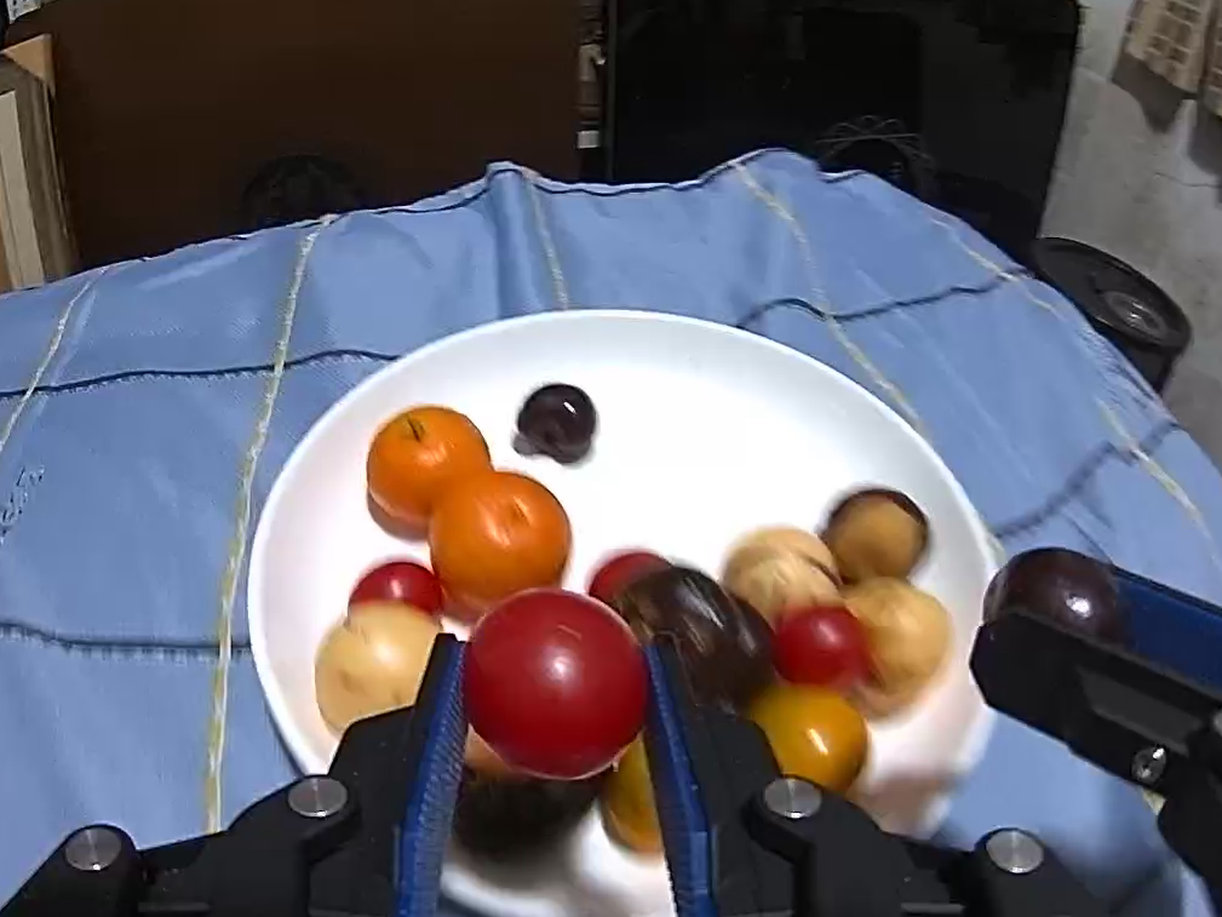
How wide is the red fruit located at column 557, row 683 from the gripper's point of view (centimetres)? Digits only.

2.8

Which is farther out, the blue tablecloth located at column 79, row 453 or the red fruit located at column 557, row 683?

blue tablecloth

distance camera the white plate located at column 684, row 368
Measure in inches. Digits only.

12.8

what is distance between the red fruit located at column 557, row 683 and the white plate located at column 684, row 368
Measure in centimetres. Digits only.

24.0

